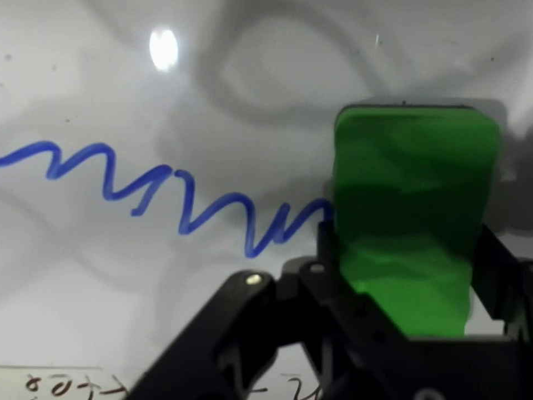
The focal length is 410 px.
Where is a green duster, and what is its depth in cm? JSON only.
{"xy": [414, 206], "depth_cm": 14.4}
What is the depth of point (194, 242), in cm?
18.4
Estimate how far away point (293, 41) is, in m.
0.146
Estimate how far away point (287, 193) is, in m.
0.171
